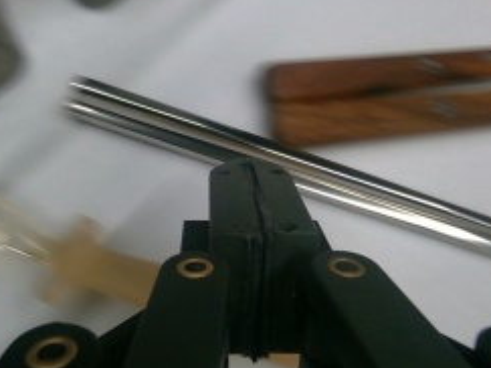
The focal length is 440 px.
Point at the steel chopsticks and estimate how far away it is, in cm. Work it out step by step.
Location: (384, 201)
Edges: (347, 207), (359, 172)
Size in pixels = sqrt((359 - 347)**2 + (207 - 172)**2) = 37 px
Real size ~ 1.3 cm
Depth = focal length * real size / size in pixels = 440 * 1.3 / 37 = 15.5 cm
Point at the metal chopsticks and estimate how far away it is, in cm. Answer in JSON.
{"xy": [342, 176], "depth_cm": 15.3}
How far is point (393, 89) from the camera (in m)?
0.159
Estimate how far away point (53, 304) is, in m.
0.130
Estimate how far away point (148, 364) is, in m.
0.051
